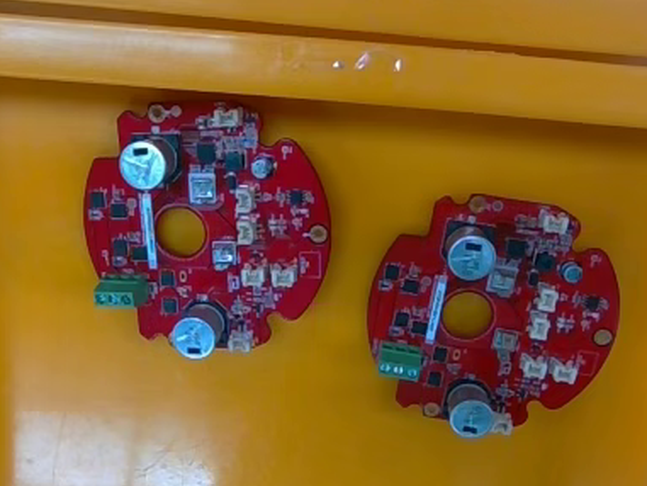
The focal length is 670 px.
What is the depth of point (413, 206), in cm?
24.6
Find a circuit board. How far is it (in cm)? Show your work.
Pixel: (551, 320)
Edge pixels: (369, 301), (614, 335)
Span in pixels = √((614 - 369)² + (335 - 301)²) = 247 px
Physical span ≈ 9.1 cm
Distance = focal length × physical span / span in pixels = 670 × 9.1 / 247 = 24.7 cm
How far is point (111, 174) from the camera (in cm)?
24.0
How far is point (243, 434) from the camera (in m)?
0.282
